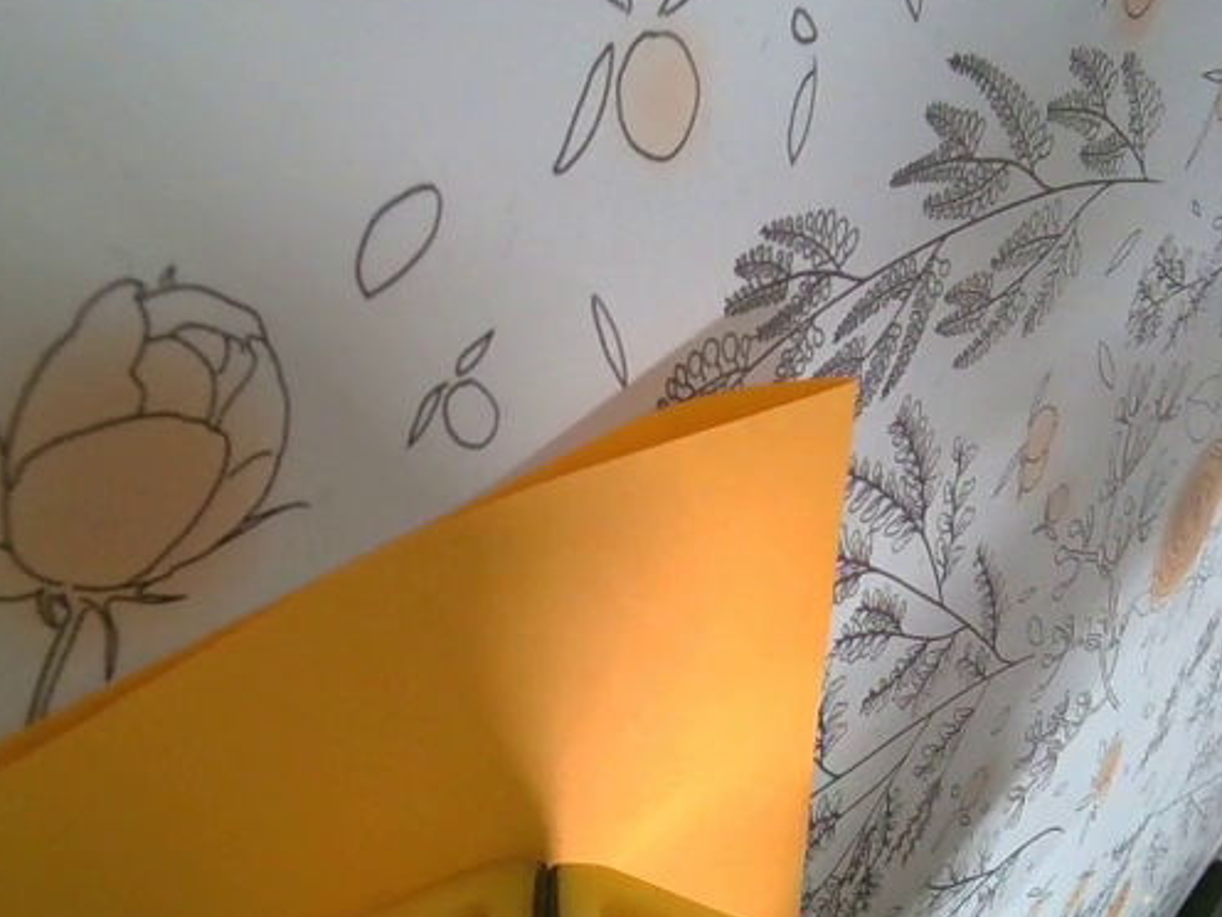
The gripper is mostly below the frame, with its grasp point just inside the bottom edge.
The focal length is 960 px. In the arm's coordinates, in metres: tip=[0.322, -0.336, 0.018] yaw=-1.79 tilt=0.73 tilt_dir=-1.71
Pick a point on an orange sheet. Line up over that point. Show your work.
Orange sheet: at (575, 671)
Spot straight below the gripper: (536, 901)
Offset right in the picture ≈ 0.003 m
Offset up in the picture ≈ 0.024 m
Picture right, in the arm's axes = (cos(yaw), sin(yaw)) = (cos(-1.79), sin(-1.79)) = (-0.217, -0.976)
Picture up, in the arm's axes = (-sin(yaw), cos(yaw)) = (0.976, -0.217)
Move = offset right × picture right + offset up × picture up = 0.003 × (-0.217, -0.976) + 0.024 × (0.976, -0.217) = (0.023, -0.008) m
New position = tip + move = (0.322, -0.336) + (0.023, -0.008) = (0.345, -0.344) m
Length of the move = √(0.023² + (-0.008)²) = 0.024 m
Lined up already (within 0.02 m)? 0.024 ≥ 0.02, so no
